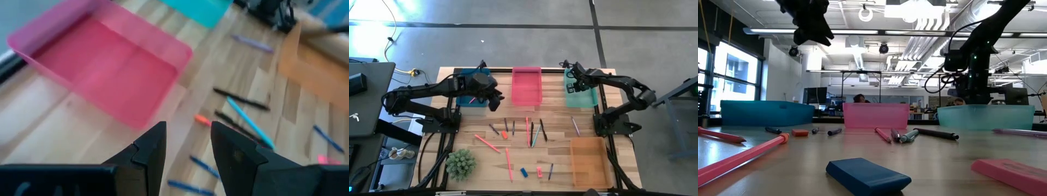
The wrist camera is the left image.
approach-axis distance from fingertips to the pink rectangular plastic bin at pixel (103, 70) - 25.5 cm
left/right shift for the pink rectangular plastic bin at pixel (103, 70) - left by 15.5 cm
